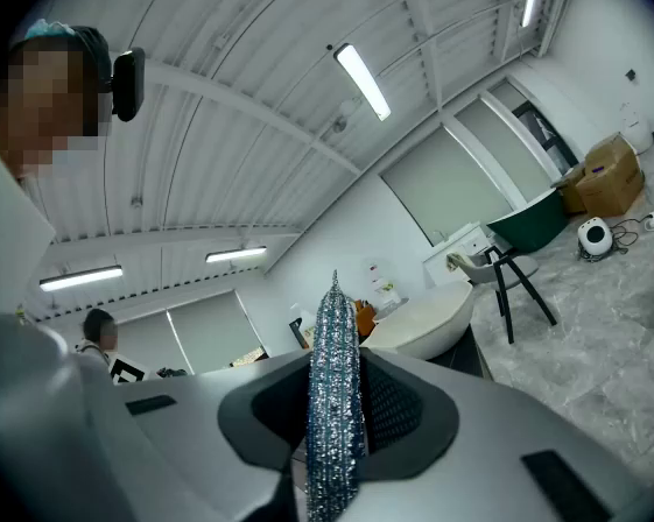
Operator: Say the depth of the point at <280, 124>. I need it in meters.
Robot: 1.50 m
Operator: Who is nearer to the camera, the point at <484, 273> or the point at <321, 195>?
Robot: the point at <484, 273>
Operator: Find the depth of the point at <245, 316>. I need it in meters.
Robot: 4.05 m
